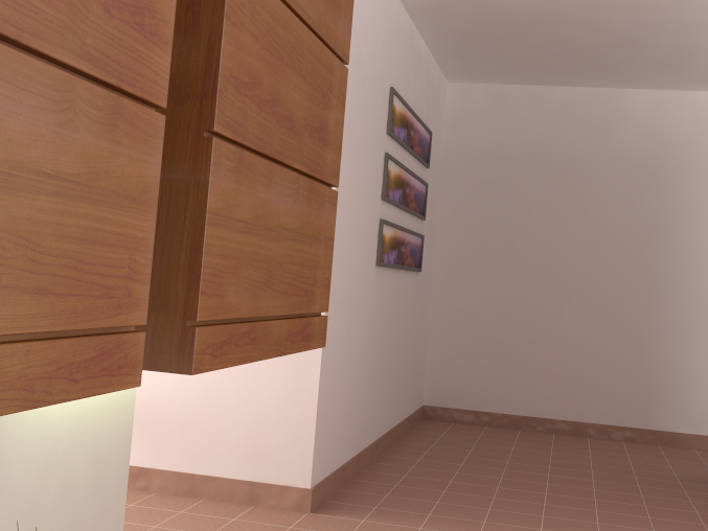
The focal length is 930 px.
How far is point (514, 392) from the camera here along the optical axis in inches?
263

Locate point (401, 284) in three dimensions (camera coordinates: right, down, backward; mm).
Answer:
(285, 116, -5597)

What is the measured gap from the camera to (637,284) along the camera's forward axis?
6509 mm

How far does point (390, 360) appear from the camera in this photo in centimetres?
545

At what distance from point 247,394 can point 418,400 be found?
280 cm

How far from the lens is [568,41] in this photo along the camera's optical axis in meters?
5.46

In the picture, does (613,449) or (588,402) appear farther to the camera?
(588,402)

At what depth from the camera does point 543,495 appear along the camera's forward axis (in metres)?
4.56

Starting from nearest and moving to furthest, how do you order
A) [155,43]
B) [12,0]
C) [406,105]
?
[12,0] < [155,43] < [406,105]

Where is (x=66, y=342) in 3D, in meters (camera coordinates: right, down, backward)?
(-0.38, 0.10, -1.23)

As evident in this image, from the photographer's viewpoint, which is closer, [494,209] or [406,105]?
[406,105]

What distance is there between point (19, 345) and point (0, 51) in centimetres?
35

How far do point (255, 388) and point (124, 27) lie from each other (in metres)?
2.81

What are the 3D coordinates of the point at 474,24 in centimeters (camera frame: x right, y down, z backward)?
(69, -139, -528)

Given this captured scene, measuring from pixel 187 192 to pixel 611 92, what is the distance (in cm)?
549

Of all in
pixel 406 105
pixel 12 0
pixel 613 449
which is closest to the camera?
pixel 12 0

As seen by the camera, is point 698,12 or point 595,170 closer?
point 698,12

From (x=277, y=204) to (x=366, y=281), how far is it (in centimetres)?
265

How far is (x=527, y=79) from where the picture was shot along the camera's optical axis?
6.56 meters

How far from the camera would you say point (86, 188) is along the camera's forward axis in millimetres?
1246

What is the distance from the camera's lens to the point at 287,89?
6.67ft

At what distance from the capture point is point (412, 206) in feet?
18.8

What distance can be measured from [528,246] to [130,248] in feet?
18.2
